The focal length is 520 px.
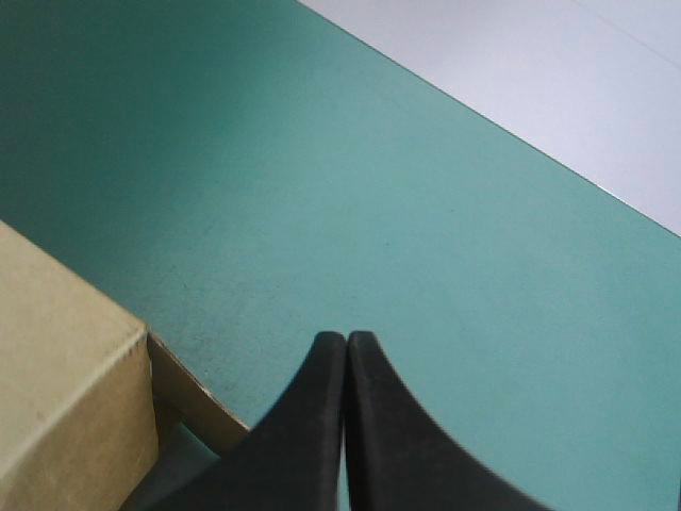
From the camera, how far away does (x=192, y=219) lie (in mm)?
463

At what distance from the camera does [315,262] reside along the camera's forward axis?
0.482m

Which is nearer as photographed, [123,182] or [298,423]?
[298,423]

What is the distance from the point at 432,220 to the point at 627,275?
0.236m

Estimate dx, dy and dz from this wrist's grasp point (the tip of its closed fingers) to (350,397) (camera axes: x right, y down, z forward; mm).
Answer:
(1, -1, -24)

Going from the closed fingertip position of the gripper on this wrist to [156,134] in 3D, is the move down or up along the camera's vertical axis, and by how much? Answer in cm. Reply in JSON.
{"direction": "up", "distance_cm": 12.0}

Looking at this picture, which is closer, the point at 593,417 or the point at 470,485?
the point at 470,485

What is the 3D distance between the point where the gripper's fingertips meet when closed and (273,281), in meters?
0.346

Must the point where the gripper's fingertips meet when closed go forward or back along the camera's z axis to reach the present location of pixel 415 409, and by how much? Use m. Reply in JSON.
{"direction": "back", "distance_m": 0.036}

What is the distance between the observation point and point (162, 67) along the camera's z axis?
20.14 inches

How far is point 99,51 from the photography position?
497 millimetres

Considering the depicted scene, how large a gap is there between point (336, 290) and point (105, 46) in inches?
12.48

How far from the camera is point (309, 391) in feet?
0.297

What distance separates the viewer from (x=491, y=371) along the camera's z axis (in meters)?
0.494

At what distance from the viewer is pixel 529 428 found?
483 mm

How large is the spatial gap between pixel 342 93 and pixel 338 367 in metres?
0.498

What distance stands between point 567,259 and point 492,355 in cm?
15.2

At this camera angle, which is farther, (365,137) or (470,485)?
(365,137)

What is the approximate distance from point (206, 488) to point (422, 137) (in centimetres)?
54.2

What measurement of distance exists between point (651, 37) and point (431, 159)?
0.346m

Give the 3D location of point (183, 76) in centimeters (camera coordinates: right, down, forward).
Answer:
(-15.2, -15.1, 51.5)

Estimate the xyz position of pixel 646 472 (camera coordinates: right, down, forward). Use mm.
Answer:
(291, 229, 502)

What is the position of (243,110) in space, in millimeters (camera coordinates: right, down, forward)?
(-95, -119, 520)

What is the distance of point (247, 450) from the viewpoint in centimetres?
7.3

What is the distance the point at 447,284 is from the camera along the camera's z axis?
1.689 feet
